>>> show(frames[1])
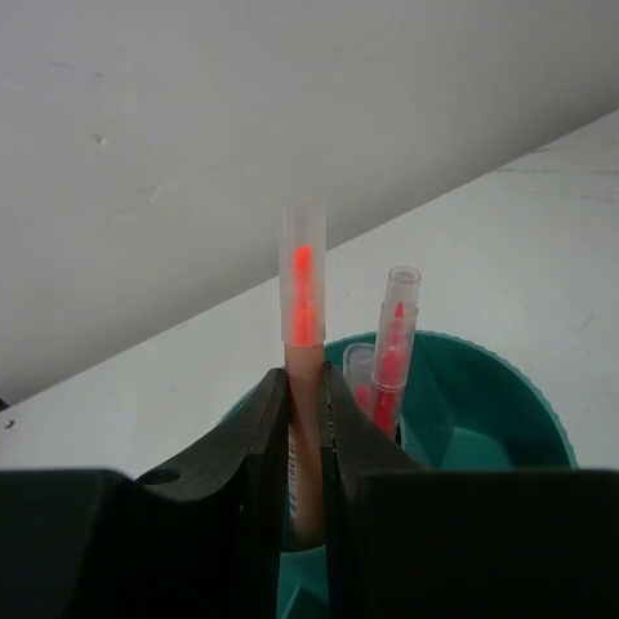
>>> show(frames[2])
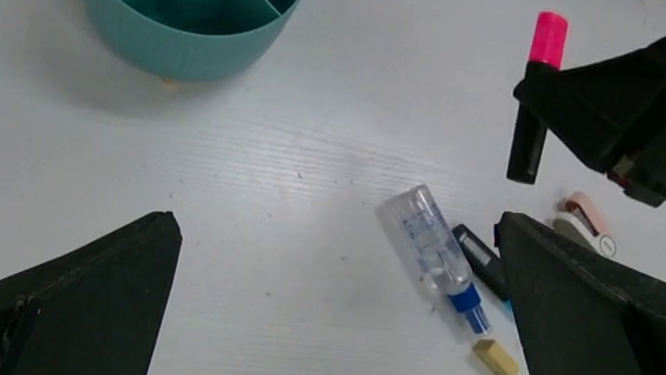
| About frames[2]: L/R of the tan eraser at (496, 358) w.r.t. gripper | Right |
